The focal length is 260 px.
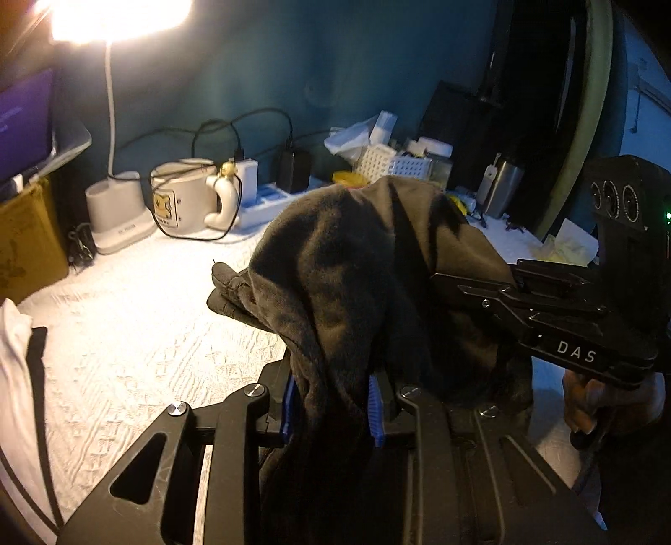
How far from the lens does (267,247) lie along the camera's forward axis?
3.66 inches

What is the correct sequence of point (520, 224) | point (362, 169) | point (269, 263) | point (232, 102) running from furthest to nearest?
point (520, 224) > point (362, 169) > point (232, 102) > point (269, 263)

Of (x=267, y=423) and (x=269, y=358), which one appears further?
(x=269, y=358)

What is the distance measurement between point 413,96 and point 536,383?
46.0cm

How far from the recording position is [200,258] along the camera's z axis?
0.897 feet

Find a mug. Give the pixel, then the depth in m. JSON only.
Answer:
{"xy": [184, 194], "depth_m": 0.270}

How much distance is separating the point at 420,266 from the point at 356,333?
0.227 feet

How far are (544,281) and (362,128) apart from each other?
0.343 metres

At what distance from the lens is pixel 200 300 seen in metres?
0.228

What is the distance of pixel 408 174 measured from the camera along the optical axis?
38.1 cm

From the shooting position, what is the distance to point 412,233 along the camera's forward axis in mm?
140

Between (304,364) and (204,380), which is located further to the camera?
(204,380)

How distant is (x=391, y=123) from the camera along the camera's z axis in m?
0.353

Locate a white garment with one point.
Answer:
(16,398)

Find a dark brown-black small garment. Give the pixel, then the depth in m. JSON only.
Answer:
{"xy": [357, 268], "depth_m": 0.097}

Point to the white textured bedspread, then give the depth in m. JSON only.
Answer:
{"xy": [139, 343], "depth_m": 0.175}

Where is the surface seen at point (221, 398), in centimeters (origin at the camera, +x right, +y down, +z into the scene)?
(-8.3, 9.0, 16.4)

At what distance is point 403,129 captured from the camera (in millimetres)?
397

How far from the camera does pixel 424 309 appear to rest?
0.142 metres

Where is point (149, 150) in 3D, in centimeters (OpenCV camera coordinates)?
(-27.1, -18.6, 27.3)

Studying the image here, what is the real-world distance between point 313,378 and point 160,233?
1.066ft
